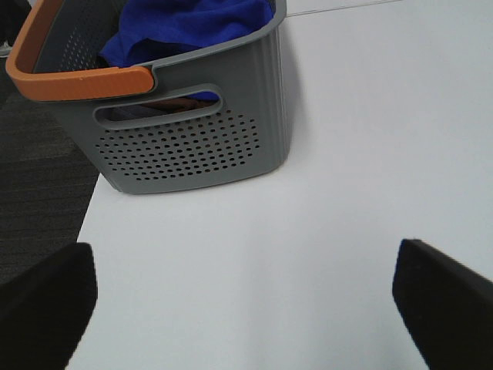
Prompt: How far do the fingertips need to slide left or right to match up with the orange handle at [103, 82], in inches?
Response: That's 4.5 in to the left.

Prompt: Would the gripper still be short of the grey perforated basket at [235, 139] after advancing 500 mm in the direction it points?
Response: no

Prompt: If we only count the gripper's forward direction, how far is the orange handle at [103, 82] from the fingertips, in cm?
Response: Roughly 22.2 cm.

